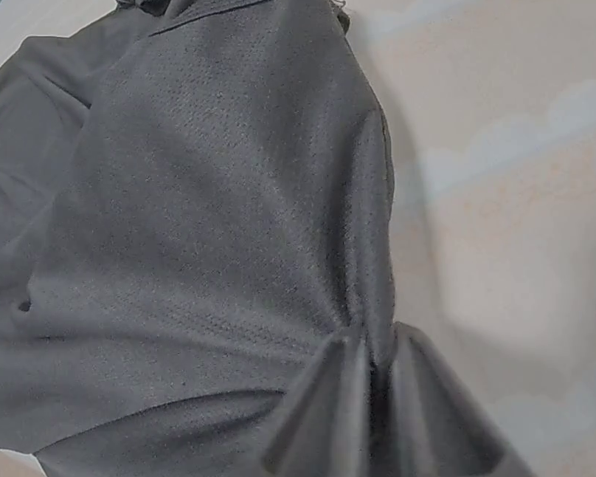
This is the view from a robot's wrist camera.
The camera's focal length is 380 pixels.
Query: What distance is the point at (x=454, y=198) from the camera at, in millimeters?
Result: The depth is 108 mm.
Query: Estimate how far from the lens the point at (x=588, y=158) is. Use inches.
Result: Approximately 3.5 in.
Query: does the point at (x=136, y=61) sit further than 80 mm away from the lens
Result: yes
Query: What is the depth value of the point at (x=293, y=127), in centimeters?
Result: 10.6 cm or so.
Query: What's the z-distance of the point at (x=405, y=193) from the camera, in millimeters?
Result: About 117 mm from the camera.
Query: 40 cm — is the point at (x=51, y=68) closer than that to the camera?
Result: yes
